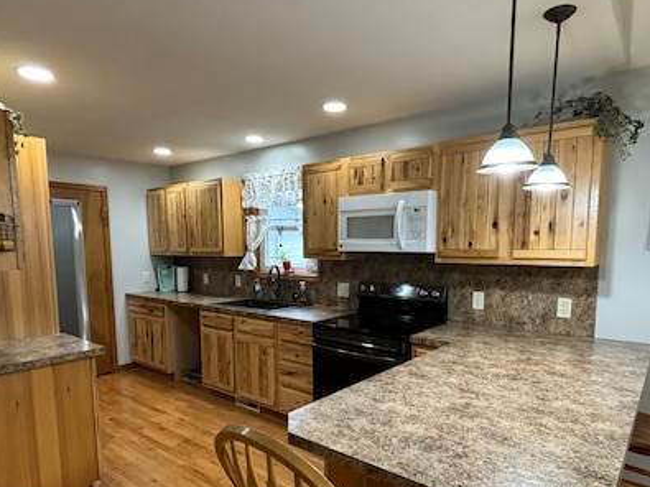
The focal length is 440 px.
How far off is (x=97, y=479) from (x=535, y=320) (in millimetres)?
2834

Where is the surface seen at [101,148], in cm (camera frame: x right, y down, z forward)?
(-221, -90, 457)

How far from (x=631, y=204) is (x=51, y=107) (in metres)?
3.74

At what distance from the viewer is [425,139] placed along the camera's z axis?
3392 mm

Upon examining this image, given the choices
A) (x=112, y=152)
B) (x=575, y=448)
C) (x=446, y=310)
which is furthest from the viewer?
(x=112, y=152)

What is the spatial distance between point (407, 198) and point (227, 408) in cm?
244

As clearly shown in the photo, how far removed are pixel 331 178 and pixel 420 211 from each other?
0.93 meters

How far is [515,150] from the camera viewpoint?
1.69 metres

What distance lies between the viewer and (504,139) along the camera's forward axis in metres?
1.75

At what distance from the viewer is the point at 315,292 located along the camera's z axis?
411cm

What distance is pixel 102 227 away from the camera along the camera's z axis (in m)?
4.99

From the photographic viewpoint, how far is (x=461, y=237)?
284cm

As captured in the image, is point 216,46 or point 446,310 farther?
point 446,310

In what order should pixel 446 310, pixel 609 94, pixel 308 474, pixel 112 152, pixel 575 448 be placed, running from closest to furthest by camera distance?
pixel 308 474 → pixel 575 448 → pixel 609 94 → pixel 446 310 → pixel 112 152

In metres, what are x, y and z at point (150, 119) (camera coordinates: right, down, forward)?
(-1.32, -0.91, 3.52)

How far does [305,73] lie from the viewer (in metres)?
2.60

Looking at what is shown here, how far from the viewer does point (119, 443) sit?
10.3 ft

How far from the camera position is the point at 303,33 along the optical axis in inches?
84.1

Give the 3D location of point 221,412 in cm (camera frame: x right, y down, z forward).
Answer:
(-91, 151, 375)

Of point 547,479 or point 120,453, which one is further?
point 120,453

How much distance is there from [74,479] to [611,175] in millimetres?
3491

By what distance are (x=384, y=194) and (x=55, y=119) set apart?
99.7 inches

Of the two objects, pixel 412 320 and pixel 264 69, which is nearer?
pixel 264 69
